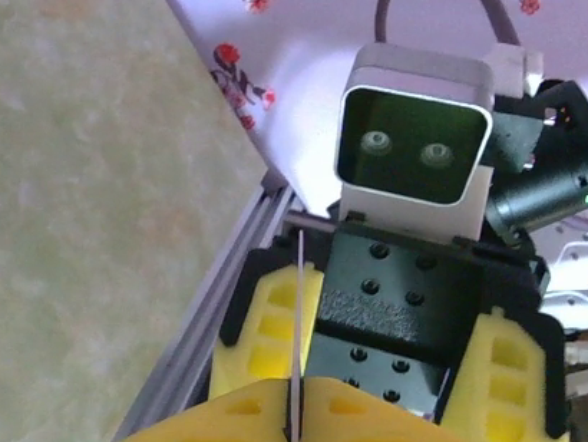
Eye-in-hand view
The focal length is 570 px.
Would you say the spot at pixel column 334, row 228 or the spot at pixel column 290, row 66 is farther from the camera?
the spot at pixel column 290, row 66
Would you say the spot at pixel column 208, row 60 or the spot at pixel column 225, row 333 is farther from the camera?
the spot at pixel column 208, row 60
Would you say the spot at pixel column 492, row 403 or the spot at pixel column 392, row 215 is farther from the camera?
the spot at pixel column 392, row 215
Report the depth value at the spot at pixel column 19, row 250. (in mm) No need to be exact.
360 mm
